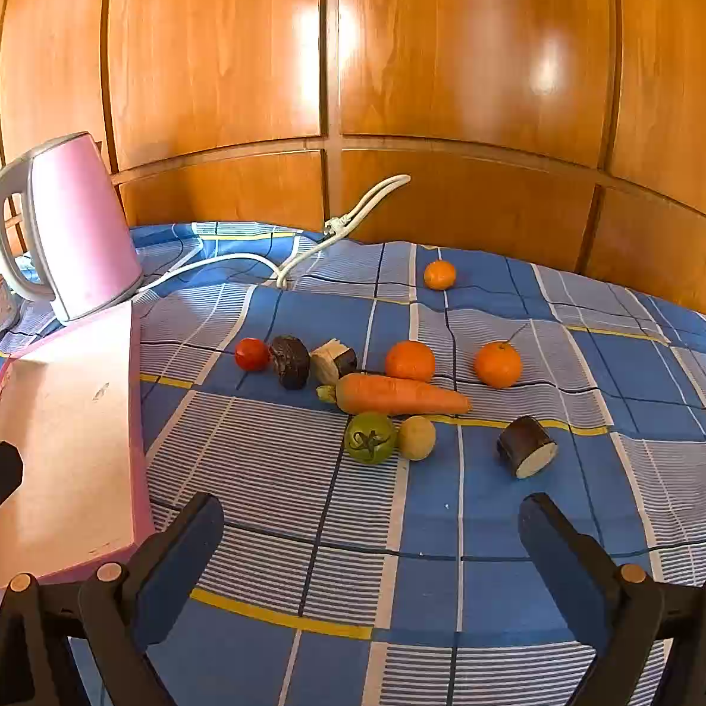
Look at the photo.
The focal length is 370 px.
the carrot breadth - 1 in
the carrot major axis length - 4 in
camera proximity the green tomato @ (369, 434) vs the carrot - the green tomato
